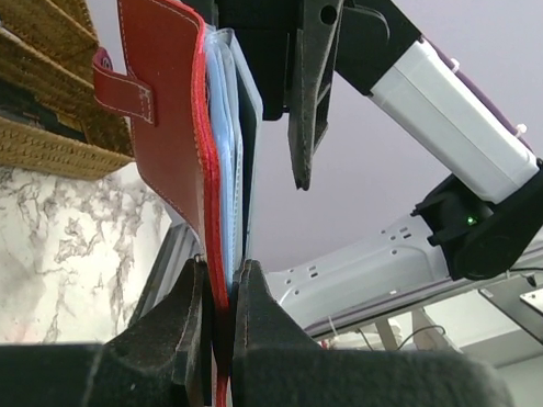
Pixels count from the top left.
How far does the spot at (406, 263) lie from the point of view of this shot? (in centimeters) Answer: About 44.3 cm from the camera.
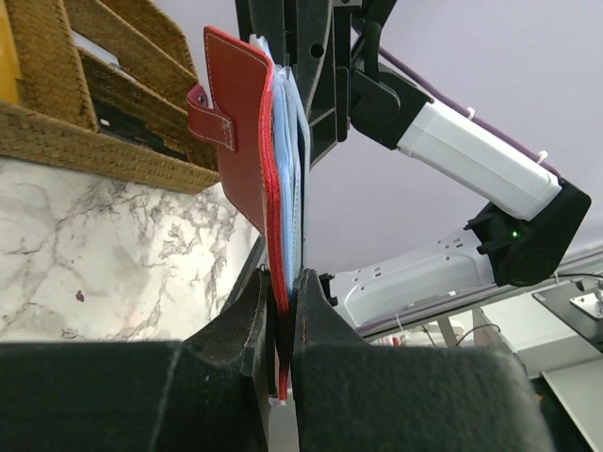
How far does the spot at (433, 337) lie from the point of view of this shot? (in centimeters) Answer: About 92.3 cm from the camera.
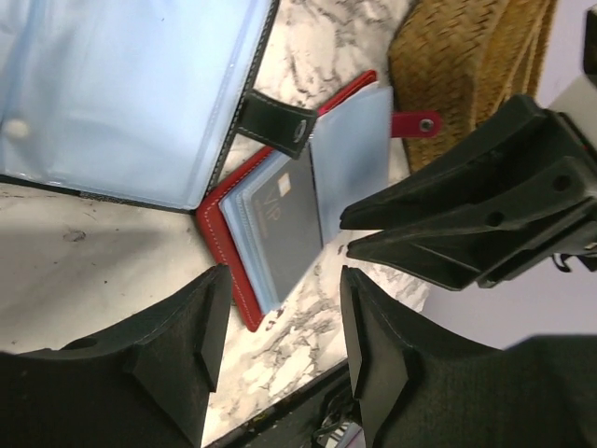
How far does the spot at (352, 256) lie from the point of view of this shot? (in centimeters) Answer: About 21.8 cm from the camera.
